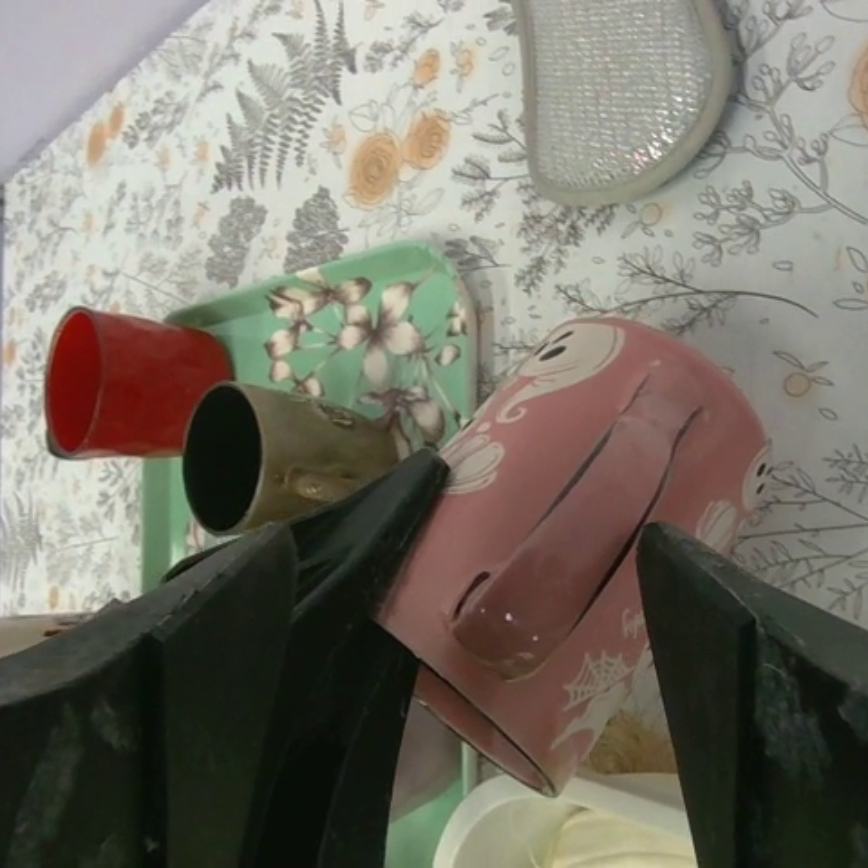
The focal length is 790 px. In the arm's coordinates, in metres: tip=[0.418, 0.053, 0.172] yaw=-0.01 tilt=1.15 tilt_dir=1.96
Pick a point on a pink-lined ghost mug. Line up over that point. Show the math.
Pink-lined ghost mug: at (608, 443)
Spot straight below the gripper: (592, 538)
Gap right in the picture ≈ 0.000 m
Gap up in the picture ≈ 0.023 m
Picture right, in the arm's axes = (cos(yaw), sin(yaw)) = (cos(-0.01), sin(-0.01)) = (1.000, -0.010)
Picture up, in the arm's axes = (-sin(yaw), cos(yaw)) = (0.010, 1.000)
Move = gap right × picture right + gap up × picture up = 0.000 × (1.000, -0.010) + 0.023 × (0.010, 1.000) = (0.000, 0.023) m
New position = tip + move = (0.418, 0.053) + (0.000, 0.023) = (0.418, 0.076) m
Distance to move = √(0.000² + 0.023²) = 0.023 m
Lined up before moving (within 0.02 m)? 0.023 ≥ 0.02, so no
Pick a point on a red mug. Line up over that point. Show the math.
Red mug: at (134, 369)
Spot straight below the gripper: (592, 538)
Gap right in the picture ≈ -0.333 m
Gap up in the picture ≈ 0.098 m
Picture right, in the arm's axes = (cos(yaw), sin(yaw)) = (cos(-0.01), sin(-0.01)) = (1.000, -0.010)
Picture up, in the arm's axes = (-sin(yaw), cos(yaw)) = (0.010, 1.000)
Move = gap right × picture right + gap up × picture up = -0.333 × (1.000, -0.010) + 0.098 × (0.010, 1.000) = (-0.332, 0.101) m
New position = tip + move = (0.418, 0.053) + (-0.332, 0.101) = (0.086, 0.154) m
Distance to move = √((-0.332)² + 0.101²) = 0.347 m
Lined up before moving (within 0.02 m)? 0.347 ≥ 0.02, so no
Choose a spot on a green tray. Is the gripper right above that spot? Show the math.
Green tray: at (353, 330)
Spot straight below the gripper: (592, 538)
Gap right in the picture ≈ -0.217 m
Gap up in the picture ≈ 0.112 m
Picture right, in the arm's axes = (cos(yaw), sin(yaw)) = (cos(-0.01), sin(-0.01)) = (1.000, -0.010)
Picture up, in the arm's axes = (-sin(yaw), cos(yaw)) = (0.010, 1.000)
Move = gap right × picture right + gap up × picture up = -0.217 × (1.000, -0.010) + 0.112 × (0.010, 1.000) = (-0.216, 0.114) m
New position = tip + move = (0.418, 0.053) + (-0.216, 0.114) = (0.202, 0.167) m
Distance to move = √((-0.216)² + 0.114²) = 0.244 m
Lined up (within 0.02 m)? 0.244 ≥ 0.02, so no
